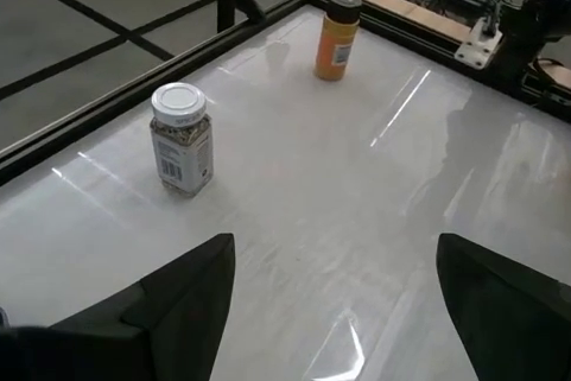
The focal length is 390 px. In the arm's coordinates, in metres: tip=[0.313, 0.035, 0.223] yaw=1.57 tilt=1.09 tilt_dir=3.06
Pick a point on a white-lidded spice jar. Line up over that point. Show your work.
White-lidded spice jar: pixel (179, 125)
Spot straight below the gripper: below the image
Offset right in the image ≈ -0.098 m
Offset up in the image ≈ 0.197 m
Image right, in the arm's axes = (cos(yaw), sin(yaw)) = (cos(1.57), sin(1.57)) = (0.001, 1.000)
Image up, in the arm's axes = (-sin(yaw), cos(yaw)) = (-1.000, 0.001)
Move = offset right × image right + offset up × image up = -0.098 × (0.001, 1.000) + 0.197 × (-1.000, 0.001) = (-0.197, -0.098) m
New position = tip + move = (0.313, 0.035) + (-0.197, -0.098) = (0.116, -0.063) m
Length of the move = √((-0.197)² + (-0.098)²) = 0.220 m
Lined up to begin with (within 0.02 m)? 0.220 ≥ 0.02, so no
